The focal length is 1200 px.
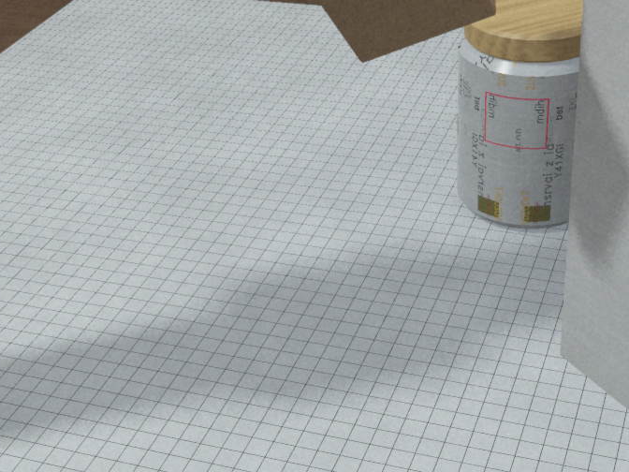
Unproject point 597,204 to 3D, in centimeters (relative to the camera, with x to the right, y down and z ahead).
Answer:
(11.8, -1.3, 49.7)

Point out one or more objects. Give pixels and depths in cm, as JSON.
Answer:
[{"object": "jar", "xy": [519, 111], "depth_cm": 61.0}]

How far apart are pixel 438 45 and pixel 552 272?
300 millimetres

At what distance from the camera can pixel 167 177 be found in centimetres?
72.4

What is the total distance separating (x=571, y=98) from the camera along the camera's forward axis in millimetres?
606

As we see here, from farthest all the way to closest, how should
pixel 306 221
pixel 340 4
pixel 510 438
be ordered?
pixel 306 221 → pixel 510 438 → pixel 340 4

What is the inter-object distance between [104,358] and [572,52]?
0.275m

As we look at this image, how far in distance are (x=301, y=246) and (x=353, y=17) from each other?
8.34 inches

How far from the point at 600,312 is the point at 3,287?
0.311m

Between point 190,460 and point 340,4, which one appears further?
point 190,460

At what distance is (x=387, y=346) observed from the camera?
0.571 m

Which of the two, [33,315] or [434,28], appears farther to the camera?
[33,315]

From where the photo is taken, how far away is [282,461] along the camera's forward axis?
1.667 feet

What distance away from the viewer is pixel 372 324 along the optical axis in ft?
1.924

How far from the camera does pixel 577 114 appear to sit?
0.491 m

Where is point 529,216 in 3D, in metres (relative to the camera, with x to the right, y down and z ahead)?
(0.115, -0.010, 0.641)

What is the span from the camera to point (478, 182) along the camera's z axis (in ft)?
2.120

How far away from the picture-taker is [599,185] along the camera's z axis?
0.492 metres
